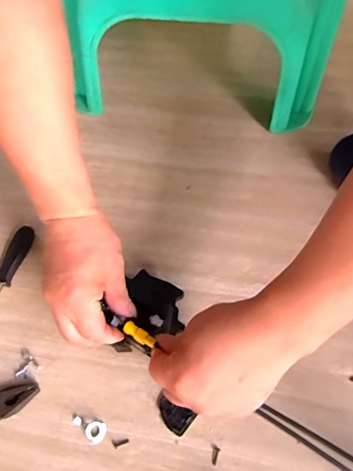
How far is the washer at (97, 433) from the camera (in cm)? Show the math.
Endpoints: (95, 420), (95, 444)
Physical size ~ 2.5 cm
Size in pixels = 444 - 420 = 24 px
Focal length ~ 390 px
Depth = focal length * physical size / size in pixels = 390 * 2.5 / 24 = 40.6 cm
